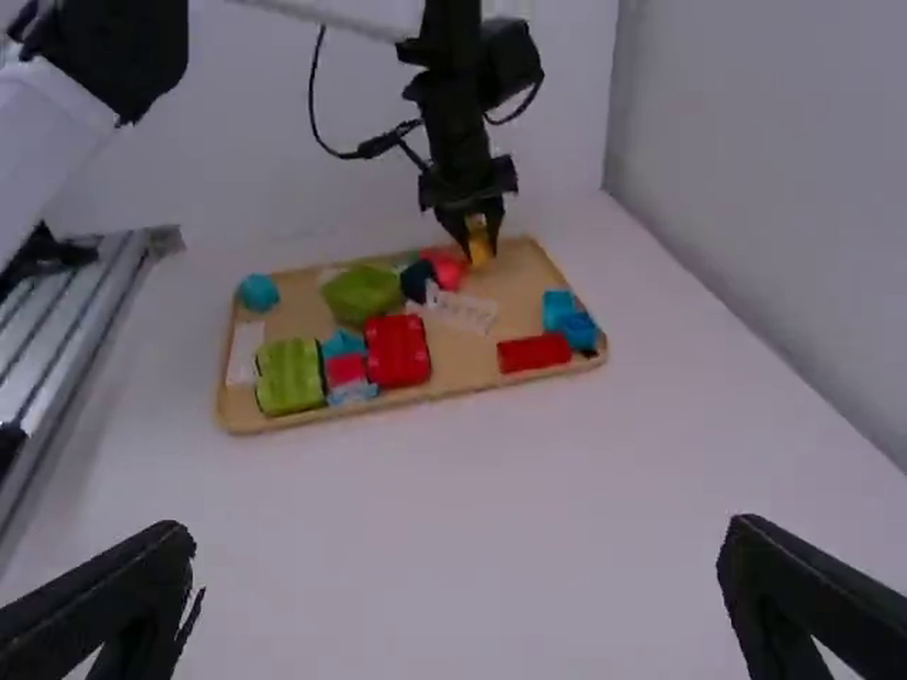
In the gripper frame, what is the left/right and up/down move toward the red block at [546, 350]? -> 83 mm to the right and 160 mm down
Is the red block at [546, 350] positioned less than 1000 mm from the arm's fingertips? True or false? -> True
